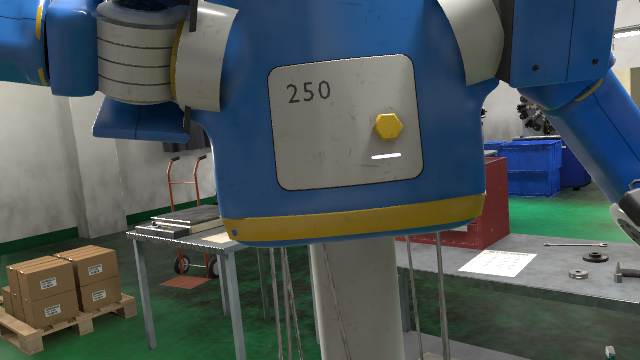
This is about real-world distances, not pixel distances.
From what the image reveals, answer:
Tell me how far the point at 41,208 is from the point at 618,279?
7175 millimetres

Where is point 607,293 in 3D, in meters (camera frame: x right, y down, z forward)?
(0.892, 0.352, 1.592)

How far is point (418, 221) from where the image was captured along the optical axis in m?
0.546

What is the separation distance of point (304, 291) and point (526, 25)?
3.889 m

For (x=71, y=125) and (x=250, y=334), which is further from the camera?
(x=71, y=125)

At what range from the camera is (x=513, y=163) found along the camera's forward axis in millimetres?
7331

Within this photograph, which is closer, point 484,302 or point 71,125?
point 484,302

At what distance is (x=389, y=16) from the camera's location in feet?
1.794

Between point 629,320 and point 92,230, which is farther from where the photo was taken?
point 92,230

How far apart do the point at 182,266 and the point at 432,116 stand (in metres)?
4.775

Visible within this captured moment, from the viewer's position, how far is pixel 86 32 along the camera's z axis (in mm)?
518

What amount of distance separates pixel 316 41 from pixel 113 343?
3552 mm

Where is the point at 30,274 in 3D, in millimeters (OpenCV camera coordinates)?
(-1972, 644, 3494)

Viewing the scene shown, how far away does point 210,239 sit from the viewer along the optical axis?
2.845 m

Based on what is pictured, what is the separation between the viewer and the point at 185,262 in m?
5.040

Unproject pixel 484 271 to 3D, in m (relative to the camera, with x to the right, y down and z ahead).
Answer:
(0.609, 0.339, 1.899)

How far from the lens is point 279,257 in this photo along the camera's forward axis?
5327 millimetres

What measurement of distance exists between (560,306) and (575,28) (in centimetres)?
340.8

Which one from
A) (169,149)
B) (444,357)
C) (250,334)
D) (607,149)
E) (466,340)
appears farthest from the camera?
(169,149)

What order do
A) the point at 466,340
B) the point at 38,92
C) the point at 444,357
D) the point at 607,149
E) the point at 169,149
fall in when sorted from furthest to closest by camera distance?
the point at 169,149
the point at 38,92
the point at 466,340
the point at 444,357
the point at 607,149

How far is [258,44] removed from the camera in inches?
21.93

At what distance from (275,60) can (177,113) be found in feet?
0.512

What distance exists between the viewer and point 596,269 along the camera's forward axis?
1812 millimetres
